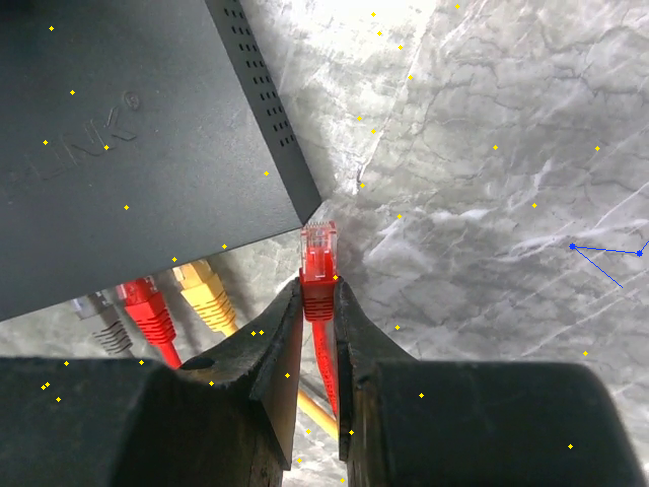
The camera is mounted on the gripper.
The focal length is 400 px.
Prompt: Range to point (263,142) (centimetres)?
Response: 11.6

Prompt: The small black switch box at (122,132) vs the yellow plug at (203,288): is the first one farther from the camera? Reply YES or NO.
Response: NO

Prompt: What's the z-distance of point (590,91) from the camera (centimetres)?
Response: 11.4

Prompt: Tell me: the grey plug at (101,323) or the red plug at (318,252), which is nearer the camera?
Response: red plug

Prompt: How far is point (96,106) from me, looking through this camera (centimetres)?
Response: 12.3

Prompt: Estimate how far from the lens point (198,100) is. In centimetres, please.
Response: 11.5

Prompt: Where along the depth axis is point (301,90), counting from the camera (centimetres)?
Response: 13.2

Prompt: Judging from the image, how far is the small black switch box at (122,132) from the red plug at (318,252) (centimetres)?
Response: 7.5

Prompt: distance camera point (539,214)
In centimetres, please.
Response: 13.1

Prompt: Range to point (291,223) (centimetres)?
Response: 12.5

